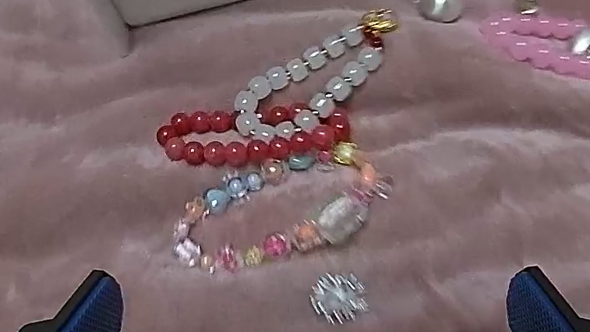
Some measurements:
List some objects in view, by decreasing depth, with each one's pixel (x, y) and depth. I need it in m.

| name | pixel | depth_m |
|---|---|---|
| red bead bracelet | [171, 136] | 0.213 |
| colorful beaded bracelet | [341, 217] | 0.189 |
| silver spiky bead | [337, 298] | 0.172 |

